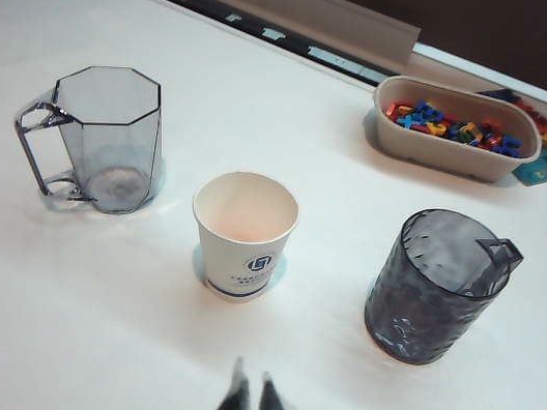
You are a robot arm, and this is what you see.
**Question:** The dark tumbler at 432,286 closer than 17 cm to the lens?
**Answer:** no

**Question:** What depth would a depth sensor at the camera report for the spot at 221,32, in cm? Just the number.
**Answer:** 66.8

**Question:** how about the spot at 38,48, is it farther than 90 cm from the camera
**Answer:** no

**Question:** What depth would a depth sensor at the camera report for the spot at 496,242, in cm? Just the number.
**Answer:** 33.3

**Question:** Work out how far the dark tumbler at 432,286 is from the spot at 334,231. Give it in cm. Just the number.
**Answer:** 15.5

**Question:** If you measured straight from the spot at 221,32 to the spot at 409,2 with a ruler, what would you get, in cm? Just the number.
**Answer:** 27.0

**Question:** Find out if the spot at 27,51 is farther than 30 cm from the camera
**Answer:** yes

